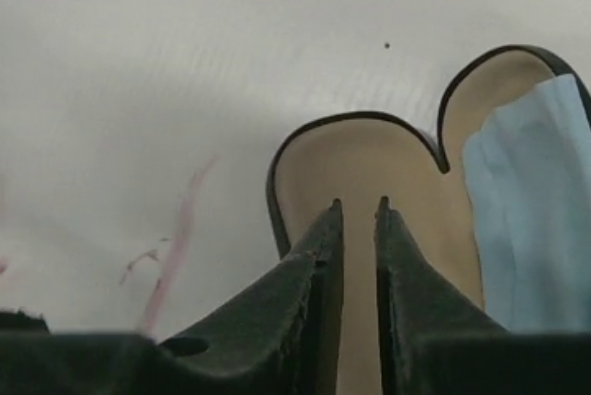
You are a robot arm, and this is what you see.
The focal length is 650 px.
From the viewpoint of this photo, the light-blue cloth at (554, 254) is 18.4 centimeters away.
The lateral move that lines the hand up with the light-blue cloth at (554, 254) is 5.4 centimeters to the right.
